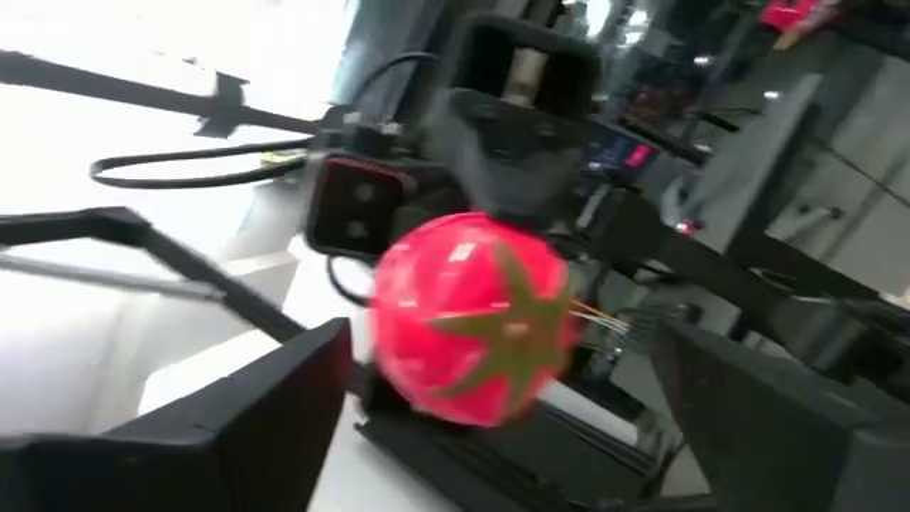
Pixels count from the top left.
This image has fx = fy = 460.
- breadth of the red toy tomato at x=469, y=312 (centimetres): 5
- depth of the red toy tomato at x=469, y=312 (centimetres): 10
